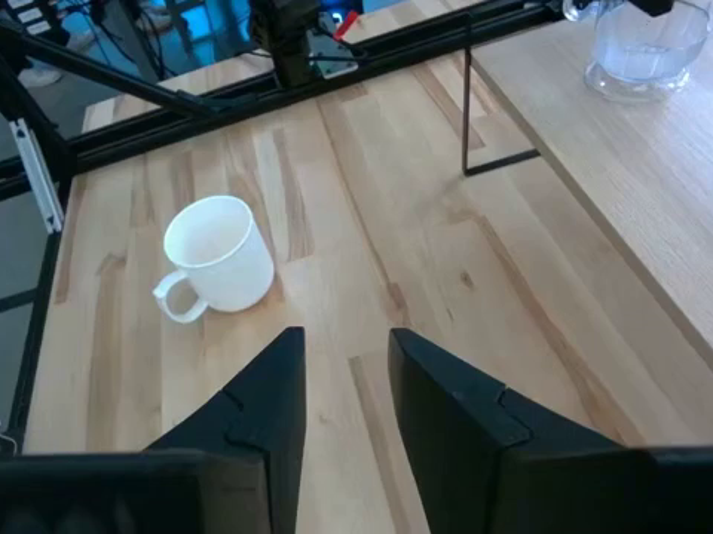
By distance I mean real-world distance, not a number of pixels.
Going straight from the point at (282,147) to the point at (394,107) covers 15.4cm.
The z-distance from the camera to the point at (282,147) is 62.5cm.
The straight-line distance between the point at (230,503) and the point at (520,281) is 44.6cm.
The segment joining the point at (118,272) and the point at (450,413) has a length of 54.6cm.
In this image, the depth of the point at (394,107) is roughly 63.5cm.
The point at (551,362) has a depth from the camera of 40.5cm.
